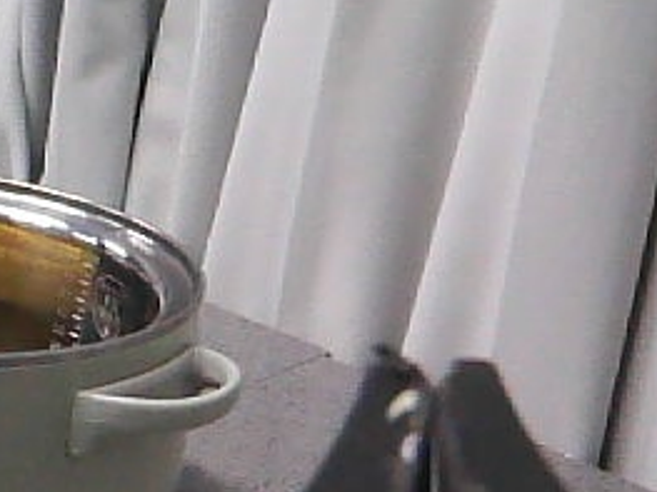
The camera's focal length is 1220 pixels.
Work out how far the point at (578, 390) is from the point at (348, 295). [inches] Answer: About 7.0 inches apart.
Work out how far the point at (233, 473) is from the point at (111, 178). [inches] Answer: About 14.3 inches apart.
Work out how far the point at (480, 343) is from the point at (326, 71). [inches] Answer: About 8.3 inches apart.
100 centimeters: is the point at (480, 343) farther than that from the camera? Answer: No
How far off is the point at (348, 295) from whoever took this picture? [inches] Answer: It's about 34.2 inches away.
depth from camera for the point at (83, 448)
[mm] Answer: It's about 463 millimeters away.
